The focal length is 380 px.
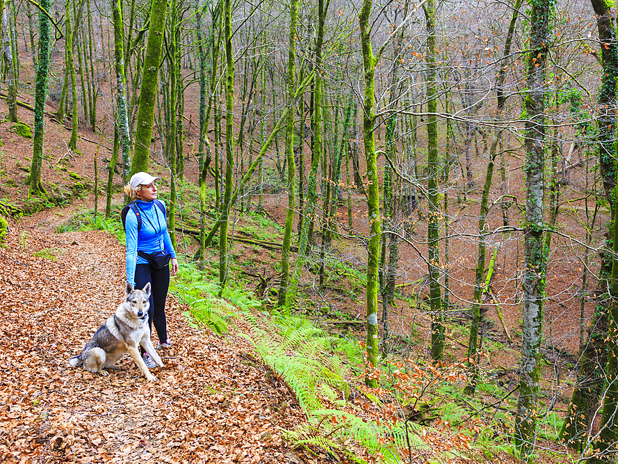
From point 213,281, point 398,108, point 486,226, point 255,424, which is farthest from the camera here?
point 213,281

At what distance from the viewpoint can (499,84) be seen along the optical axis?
22.7 ft

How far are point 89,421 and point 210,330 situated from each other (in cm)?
290

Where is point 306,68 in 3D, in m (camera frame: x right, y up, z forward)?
(-0.06, 4.84, 11.36)

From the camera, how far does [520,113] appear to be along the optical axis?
31.8 feet

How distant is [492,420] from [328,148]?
709 inches

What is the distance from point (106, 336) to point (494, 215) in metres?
17.8

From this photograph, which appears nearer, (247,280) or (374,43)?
(374,43)

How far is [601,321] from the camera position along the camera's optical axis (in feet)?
29.3

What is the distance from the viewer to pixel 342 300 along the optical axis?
15.0 m

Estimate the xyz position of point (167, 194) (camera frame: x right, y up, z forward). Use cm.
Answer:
(-756, 202, 2070)

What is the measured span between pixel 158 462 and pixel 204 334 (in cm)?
304

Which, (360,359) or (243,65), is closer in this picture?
(360,359)

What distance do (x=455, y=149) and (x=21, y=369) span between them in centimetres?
1492

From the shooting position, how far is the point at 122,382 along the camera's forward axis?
4.16 m

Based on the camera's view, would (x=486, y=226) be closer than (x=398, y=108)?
No

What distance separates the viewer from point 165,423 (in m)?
3.60

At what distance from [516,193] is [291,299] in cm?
1173

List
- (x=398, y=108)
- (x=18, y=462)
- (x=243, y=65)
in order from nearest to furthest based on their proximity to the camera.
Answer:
(x=18, y=462) → (x=398, y=108) → (x=243, y=65)

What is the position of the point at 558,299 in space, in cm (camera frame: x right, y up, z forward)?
(1108, -299, 1684)

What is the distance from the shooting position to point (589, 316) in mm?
14078

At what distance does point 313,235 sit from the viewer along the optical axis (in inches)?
710

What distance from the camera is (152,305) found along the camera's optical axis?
465cm
